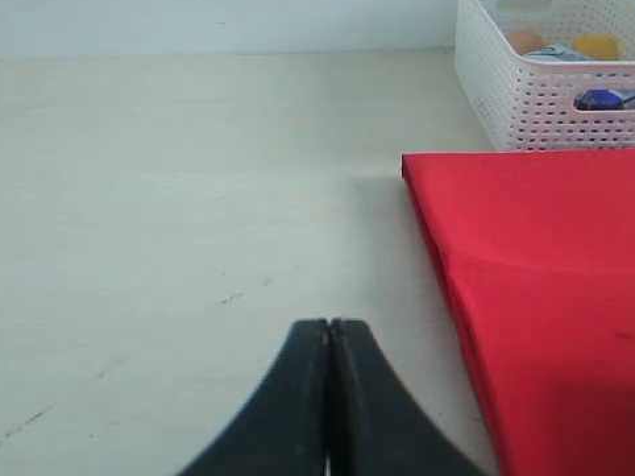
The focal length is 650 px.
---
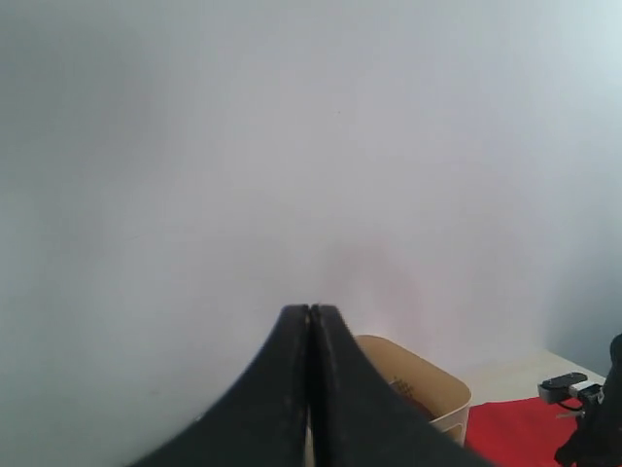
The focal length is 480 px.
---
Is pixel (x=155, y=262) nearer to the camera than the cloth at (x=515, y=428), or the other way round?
Pixel (x=155, y=262).
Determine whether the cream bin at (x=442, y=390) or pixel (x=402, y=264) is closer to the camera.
The cream bin at (x=442, y=390).
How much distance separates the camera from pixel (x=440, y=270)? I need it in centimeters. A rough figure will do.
90 centimetres.
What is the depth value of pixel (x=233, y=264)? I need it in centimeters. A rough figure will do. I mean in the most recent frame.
70 centimetres.
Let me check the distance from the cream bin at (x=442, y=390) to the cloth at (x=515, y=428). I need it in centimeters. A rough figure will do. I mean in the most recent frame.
19 centimetres.
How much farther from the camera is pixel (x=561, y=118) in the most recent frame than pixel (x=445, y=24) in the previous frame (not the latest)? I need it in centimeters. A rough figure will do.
30 centimetres.
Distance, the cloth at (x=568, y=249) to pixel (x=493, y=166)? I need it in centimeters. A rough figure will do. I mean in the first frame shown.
9 centimetres.
